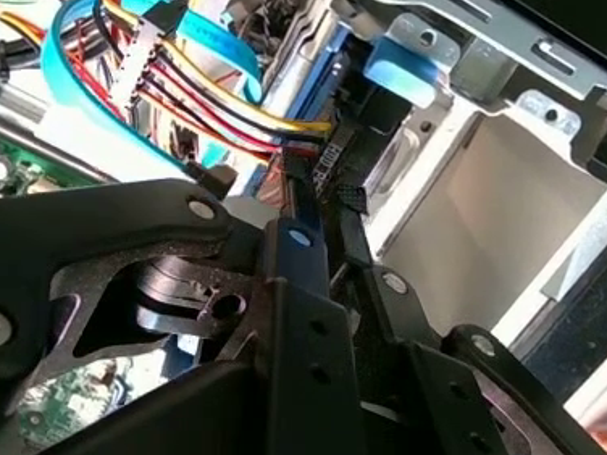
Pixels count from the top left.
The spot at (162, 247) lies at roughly 0.100 m from the camera.
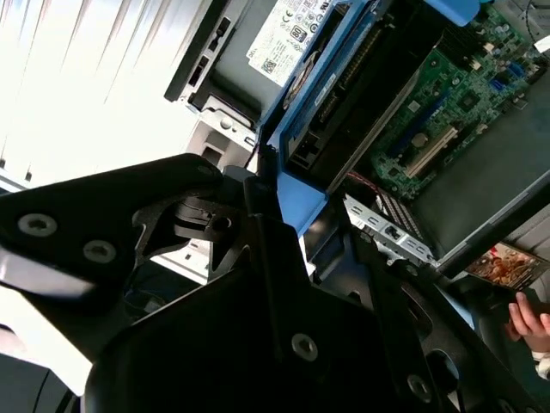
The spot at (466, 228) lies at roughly 0.373 m from the camera.
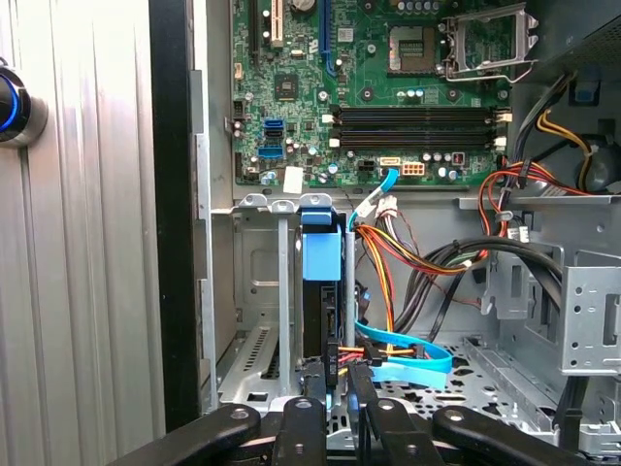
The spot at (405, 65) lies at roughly 0.339 m from the camera.
